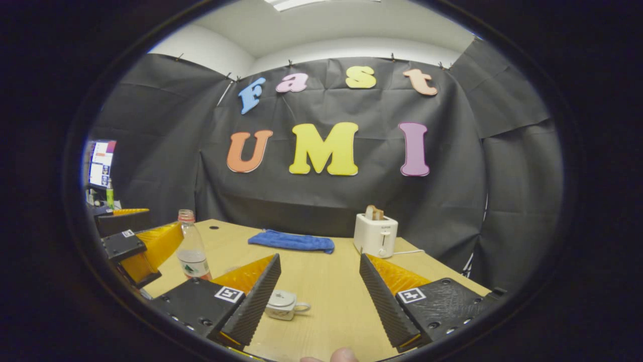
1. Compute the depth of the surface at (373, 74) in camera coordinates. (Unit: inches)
30.5 inches
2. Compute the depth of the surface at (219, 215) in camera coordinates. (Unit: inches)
34.8 inches
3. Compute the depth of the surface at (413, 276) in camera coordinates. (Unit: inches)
3.3 inches
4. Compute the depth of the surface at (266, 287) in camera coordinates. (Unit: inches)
3.6 inches
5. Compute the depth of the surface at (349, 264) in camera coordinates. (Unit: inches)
19.4 inches
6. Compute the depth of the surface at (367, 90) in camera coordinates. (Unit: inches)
30.6 inches
